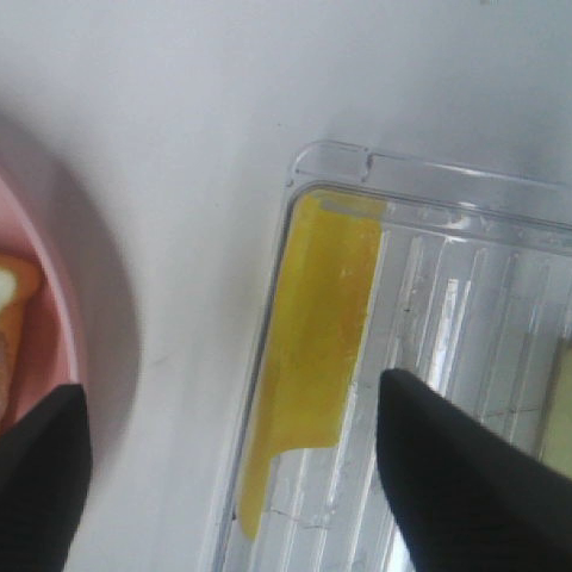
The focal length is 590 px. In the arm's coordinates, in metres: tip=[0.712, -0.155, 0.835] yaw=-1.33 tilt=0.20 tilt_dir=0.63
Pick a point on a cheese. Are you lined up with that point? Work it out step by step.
Cheese: at (315, 334)
Going straight down, the gripper lands at: (237, 304)
Offset right in the picture ≈ 0.026 m
Offset up in the picture ≈ -0.007 m
Picture right, in the arm's axes = (cos(yaw), sin(yaw)) = (cos(-1.33), sin(-1.33)) = (0.238, -0.971)
Picture up, in the arm's axes = (-sin(yaw), cos(yaw)) = (0.971, 0.238)
Move = offset right * picture right + offset up * picture up = 0.026 * (0.238, -0.971) + (-0.007) * (0.971, 0.238) = (-0.001, -0.027) m
Target = tip + move = (0.712, -0.155) + (-0.001, -0.027) = (0.711, -0.182) m
Length of the move = sqrt((-0.001)^2 + (-0.027)^2) = 0.027 m
Lined up (within 0.02 m)? 0.027 >= 0.02, so no
